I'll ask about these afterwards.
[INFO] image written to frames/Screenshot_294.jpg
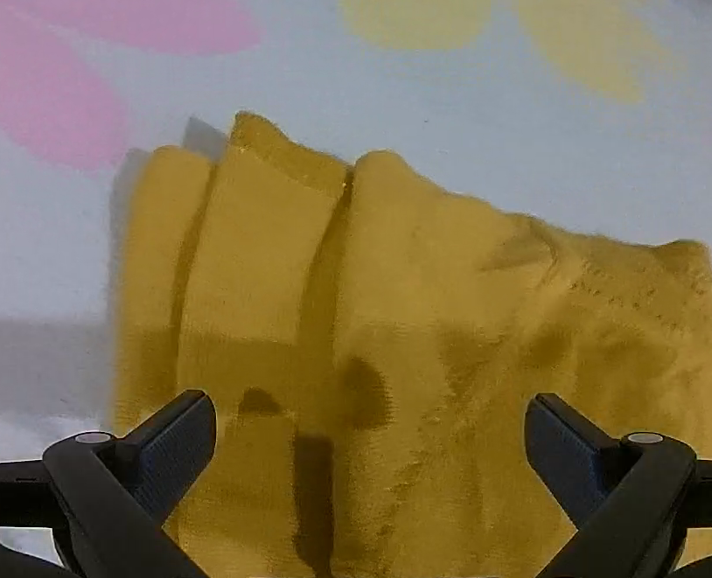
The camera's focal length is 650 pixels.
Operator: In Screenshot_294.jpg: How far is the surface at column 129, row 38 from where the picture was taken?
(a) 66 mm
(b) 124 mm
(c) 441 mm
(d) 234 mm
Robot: d
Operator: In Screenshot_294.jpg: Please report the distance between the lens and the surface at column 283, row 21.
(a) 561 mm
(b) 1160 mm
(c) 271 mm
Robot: c
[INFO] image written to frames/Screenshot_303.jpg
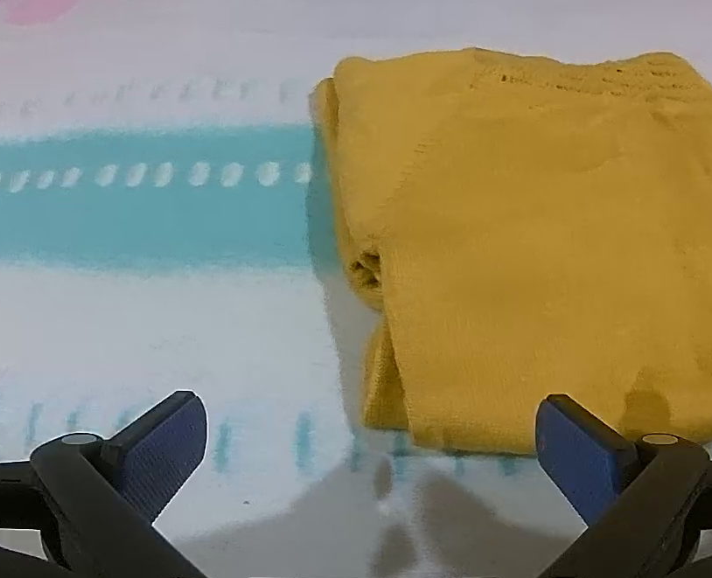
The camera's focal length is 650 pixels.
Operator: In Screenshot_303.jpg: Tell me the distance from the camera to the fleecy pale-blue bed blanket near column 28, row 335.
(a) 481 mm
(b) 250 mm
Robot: b
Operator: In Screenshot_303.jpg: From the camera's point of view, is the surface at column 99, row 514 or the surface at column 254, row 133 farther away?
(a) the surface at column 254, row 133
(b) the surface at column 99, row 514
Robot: a
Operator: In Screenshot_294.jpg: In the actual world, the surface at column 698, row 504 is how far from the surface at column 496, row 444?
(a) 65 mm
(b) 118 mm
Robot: b
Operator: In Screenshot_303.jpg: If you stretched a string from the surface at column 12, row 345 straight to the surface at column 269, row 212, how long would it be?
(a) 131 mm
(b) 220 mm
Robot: a
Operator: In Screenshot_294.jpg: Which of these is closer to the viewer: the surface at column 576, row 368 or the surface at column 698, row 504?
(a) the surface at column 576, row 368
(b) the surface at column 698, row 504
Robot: b
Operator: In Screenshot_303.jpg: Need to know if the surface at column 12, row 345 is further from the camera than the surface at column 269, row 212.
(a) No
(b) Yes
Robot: a
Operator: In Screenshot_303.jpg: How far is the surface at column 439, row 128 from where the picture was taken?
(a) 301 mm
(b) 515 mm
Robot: a
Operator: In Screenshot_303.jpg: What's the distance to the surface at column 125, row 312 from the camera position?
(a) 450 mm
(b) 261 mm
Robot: b
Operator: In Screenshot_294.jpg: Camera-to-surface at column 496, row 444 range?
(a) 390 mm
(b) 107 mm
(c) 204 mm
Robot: c
